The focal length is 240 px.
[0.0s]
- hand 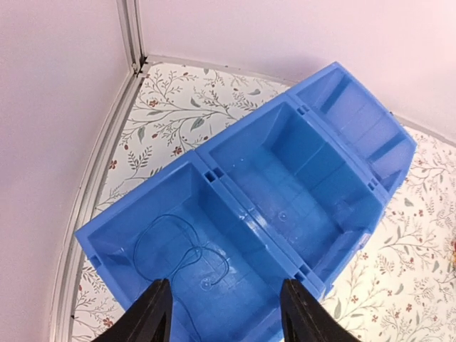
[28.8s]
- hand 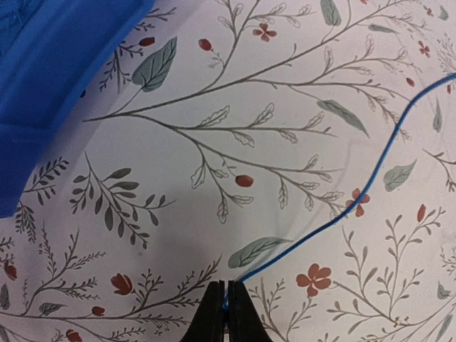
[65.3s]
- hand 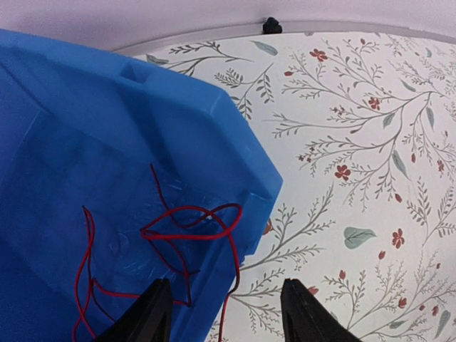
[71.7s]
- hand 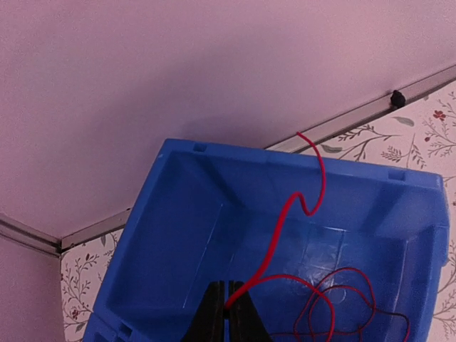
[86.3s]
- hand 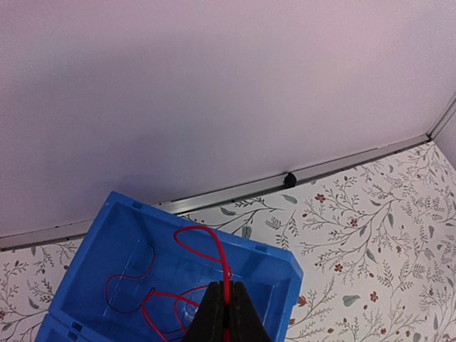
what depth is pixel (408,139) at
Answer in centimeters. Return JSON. {"answer_cm": 54.1}
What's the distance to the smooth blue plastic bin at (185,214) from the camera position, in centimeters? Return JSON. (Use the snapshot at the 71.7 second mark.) {"answer_cm": 21.4}
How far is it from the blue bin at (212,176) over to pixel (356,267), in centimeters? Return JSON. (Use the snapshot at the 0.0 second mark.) {"answer_cm": 29.0}
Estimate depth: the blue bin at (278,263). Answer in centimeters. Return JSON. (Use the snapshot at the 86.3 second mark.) {"answer_cm": 23.4}
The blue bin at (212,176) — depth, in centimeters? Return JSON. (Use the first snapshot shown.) {"answer_cm": 24.9}
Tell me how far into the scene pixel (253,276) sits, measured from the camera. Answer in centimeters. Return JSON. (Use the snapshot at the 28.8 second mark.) {"answer_cm": 10.9}
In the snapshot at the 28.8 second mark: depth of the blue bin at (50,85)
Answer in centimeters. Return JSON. {"answer_cm": 6.8}
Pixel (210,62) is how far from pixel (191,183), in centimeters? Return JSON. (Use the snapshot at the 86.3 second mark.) {"answer_cm": 20.2}
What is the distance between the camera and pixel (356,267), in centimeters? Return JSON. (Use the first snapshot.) {"answer_cm": 33.8}
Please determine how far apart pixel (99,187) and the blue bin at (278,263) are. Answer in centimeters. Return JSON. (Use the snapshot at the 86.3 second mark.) {"answer_cm": 25.0}
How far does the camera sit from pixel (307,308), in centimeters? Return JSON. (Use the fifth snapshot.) {"answer_cm": 28.7}
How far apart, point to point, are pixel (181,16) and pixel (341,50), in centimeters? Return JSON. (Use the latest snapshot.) {"answer_cm": 19.3}
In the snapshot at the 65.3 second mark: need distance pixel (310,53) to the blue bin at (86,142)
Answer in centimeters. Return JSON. {"answer_cm": 22.8}
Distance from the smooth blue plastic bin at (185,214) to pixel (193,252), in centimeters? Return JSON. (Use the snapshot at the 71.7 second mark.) {"answer_cm": 4.7}
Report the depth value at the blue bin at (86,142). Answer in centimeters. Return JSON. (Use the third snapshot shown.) {"answer_cm": 17.9}
